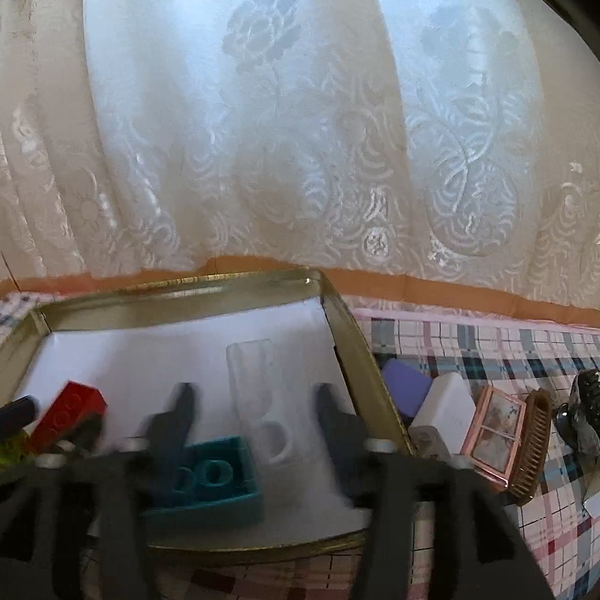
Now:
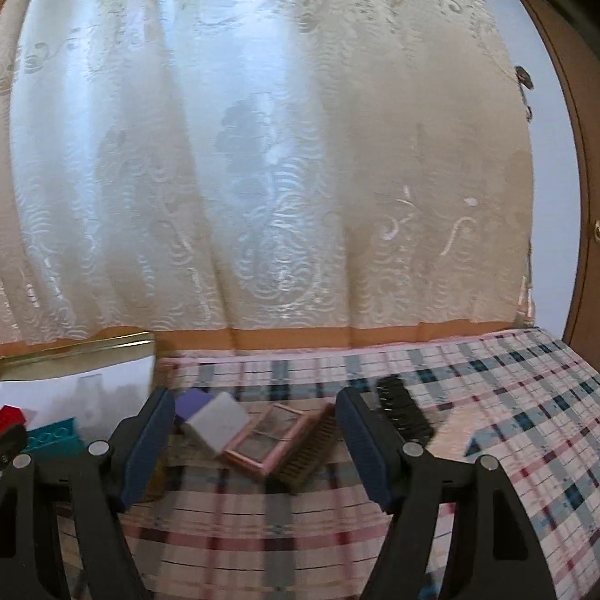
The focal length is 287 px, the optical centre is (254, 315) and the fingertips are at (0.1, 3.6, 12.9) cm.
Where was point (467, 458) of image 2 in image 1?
out of view
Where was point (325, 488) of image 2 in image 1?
[538, 495]
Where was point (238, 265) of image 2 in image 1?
[438, 197]
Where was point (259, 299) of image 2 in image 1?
[452, 245]
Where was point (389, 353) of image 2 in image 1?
[550, 333]
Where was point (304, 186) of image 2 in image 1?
[526, 126]
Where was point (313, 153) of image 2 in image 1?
[535, 91]
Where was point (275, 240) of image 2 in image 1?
[488, 178]
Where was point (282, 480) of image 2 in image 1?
[515, 491]
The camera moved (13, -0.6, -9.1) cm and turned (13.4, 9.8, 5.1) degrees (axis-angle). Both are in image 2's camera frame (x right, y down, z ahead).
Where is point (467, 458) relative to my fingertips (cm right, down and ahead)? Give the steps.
In image 1: out of view, so can't triangulate
Depth ≈ 16.6 cm
Right of the camera ≈ 17.8 cm
Down from the camera ≈ 11.9 cm
From the fingertips = (right, down, depth) - fingertips = (17.8, 11.9, 16.6) - (0.1, 3.6, 12.9) = (17.7, 8.3, 3.7) cm
If I closed now, would that point be between the fingertips? no
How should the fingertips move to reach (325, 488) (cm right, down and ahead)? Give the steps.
In image 1: (538, 495)
Lens distortion: too large to triangulate
Depth ≈ 17.6 cm
Right of the camera ≈ 5.2 cm
Down from the camera ≈ 12.6 cm
From the fingertips = (right, down, depth) - fingertips = (5.2, 12.6, 17.6) - (0.1, 3.6, 12.9) = (5.1, 9.0, 4.7) cm
If I closed now, would that point be between the fingertips? no
